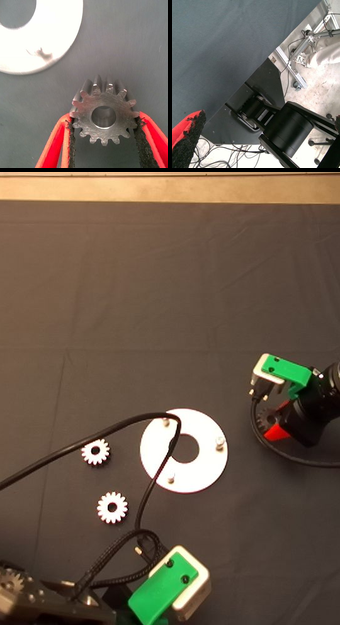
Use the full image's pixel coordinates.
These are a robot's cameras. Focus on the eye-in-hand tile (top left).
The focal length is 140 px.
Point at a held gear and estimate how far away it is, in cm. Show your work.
Position in the image: (103, 114)
Endpoints: (82, 86), (120, 135)
Size in the image = √((120 - 82)² + (135 - 86)²) = 62 px
Physical size ≈ 3.8 cm
Distance from the camera = focal length × physical size / size in the image = 140 × 3.8 / 62 = 8.6 cm
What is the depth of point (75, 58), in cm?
14.0
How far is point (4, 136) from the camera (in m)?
0.160
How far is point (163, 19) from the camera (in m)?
0.127
